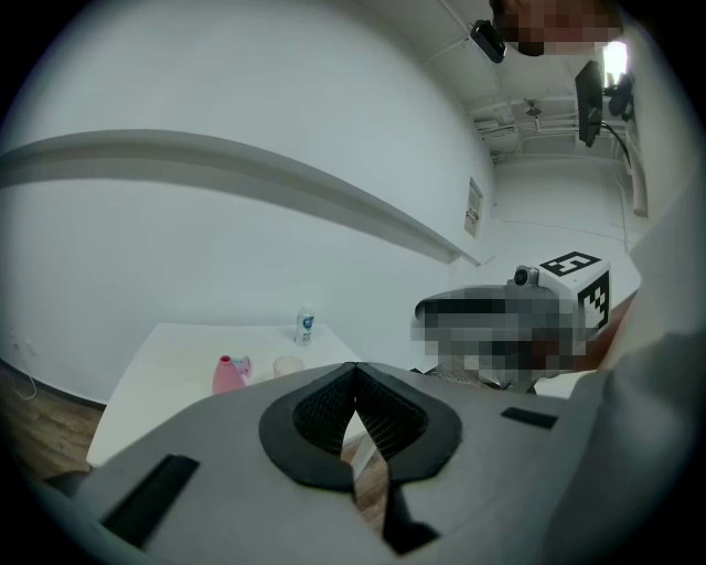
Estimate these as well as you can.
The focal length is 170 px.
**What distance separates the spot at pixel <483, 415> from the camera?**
4.3 cm

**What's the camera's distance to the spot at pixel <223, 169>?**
50.9 cm

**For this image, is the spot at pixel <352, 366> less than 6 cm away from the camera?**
nope

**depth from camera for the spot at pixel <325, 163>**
59.5 cm

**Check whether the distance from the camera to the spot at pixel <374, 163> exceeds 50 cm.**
yep

